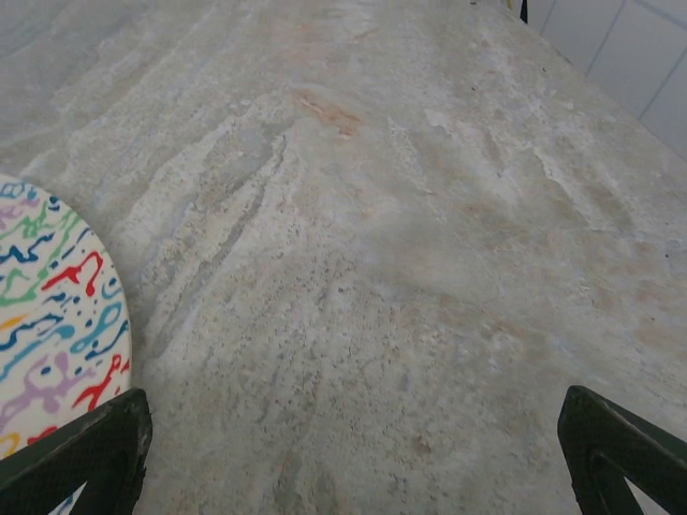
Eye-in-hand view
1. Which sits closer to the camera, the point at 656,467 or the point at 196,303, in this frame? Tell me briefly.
Should be the point at 656,467.
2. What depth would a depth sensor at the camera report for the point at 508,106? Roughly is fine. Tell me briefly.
Close to 25 cm.
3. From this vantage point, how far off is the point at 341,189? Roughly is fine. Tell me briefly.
20 cm.
